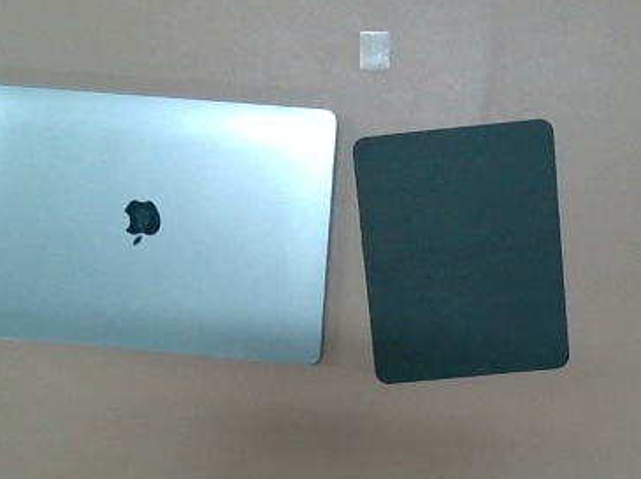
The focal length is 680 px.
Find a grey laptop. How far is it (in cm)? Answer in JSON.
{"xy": [146, 223], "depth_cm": 56.0}
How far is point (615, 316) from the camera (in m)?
0.565
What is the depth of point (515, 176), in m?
0.554
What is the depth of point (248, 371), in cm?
58.1
